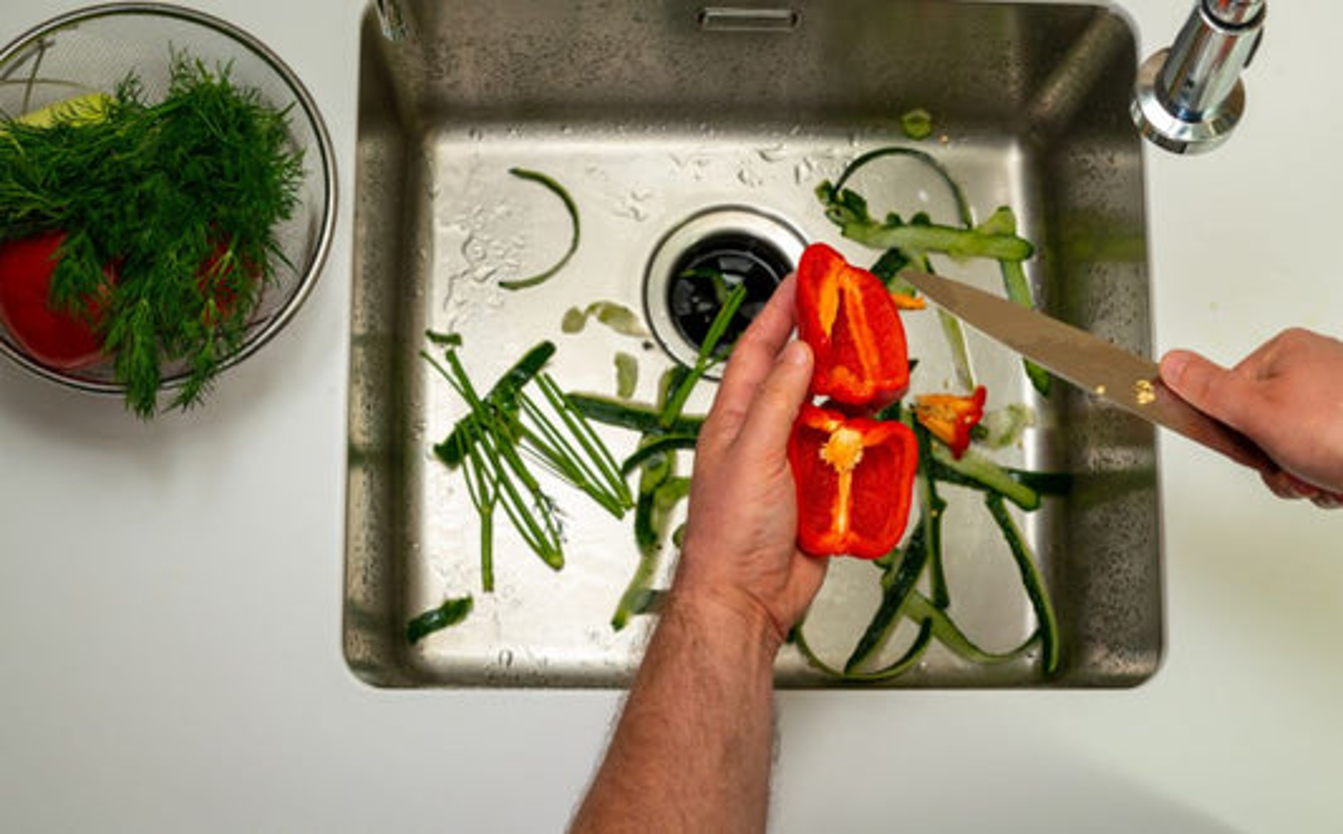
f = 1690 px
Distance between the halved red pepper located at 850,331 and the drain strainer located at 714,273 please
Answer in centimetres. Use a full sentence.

distance from the halved red pepper located at 850,331 to the drain strainer located at 714,273 is roughly 20.5 cm

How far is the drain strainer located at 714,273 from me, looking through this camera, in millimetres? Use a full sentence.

Relative to the camera, the drain strainer located at 714,273 sits at a depth of 1084 mm.

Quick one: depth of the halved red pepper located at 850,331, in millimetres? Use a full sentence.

Measured from the camera, the halved red pepper located at 850,331 is 896 mm away.

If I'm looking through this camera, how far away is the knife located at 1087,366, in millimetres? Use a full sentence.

Seen from the camera, the knife located at 1087,366 lies at a depth of 884 mm.

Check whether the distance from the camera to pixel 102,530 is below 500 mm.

No

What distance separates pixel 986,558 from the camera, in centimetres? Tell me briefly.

The depth of pixel 986,558 is 105.8 cm.

